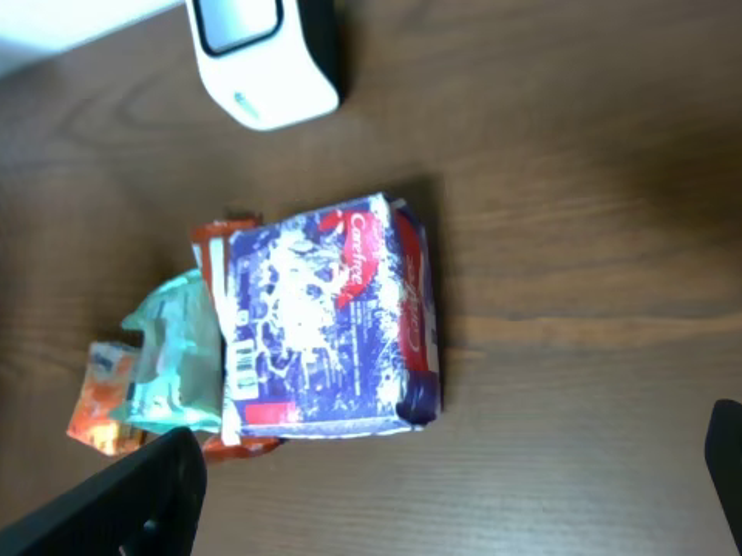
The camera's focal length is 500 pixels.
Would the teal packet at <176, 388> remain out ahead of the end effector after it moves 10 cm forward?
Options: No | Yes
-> Yes
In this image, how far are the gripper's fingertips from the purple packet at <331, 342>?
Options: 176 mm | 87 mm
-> 176 mm
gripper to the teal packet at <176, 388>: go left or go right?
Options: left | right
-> left
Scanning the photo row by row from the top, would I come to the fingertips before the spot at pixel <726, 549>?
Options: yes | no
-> yes
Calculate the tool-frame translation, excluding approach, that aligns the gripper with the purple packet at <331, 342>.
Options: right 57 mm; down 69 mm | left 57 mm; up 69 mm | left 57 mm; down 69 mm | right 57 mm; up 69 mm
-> left 57 mm; down 69 mm
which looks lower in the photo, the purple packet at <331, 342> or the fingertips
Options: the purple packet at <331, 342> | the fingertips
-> the fingertips
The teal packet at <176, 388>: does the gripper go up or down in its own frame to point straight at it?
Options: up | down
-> down
